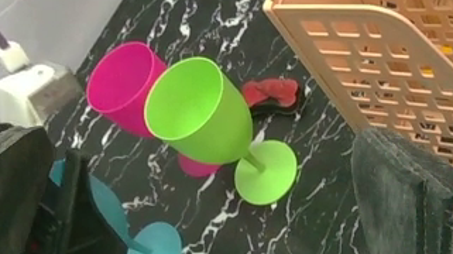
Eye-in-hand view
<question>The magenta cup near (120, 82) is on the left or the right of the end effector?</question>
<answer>Relative to my fingers, the magenta cup near (120, 82) is on my left.</answer>
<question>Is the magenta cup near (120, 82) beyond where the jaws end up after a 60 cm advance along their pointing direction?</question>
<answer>no</answer>
